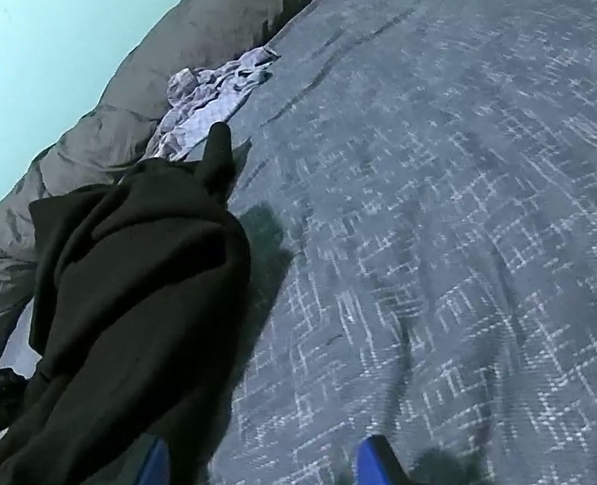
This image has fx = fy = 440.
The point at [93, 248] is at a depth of 24.7 cm.
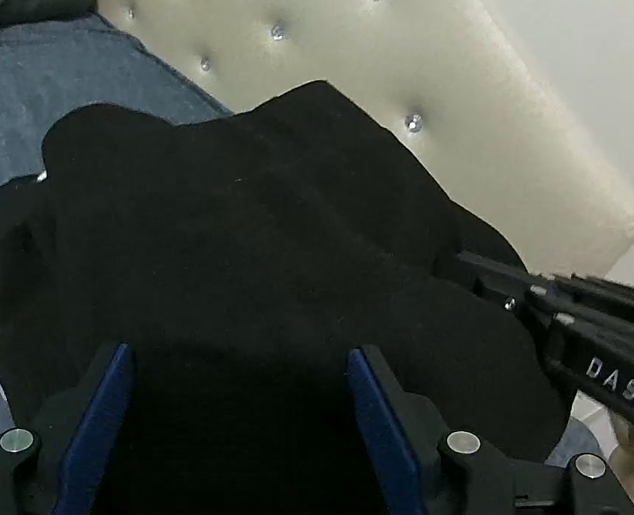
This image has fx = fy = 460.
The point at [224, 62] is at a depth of 55.6 cm.
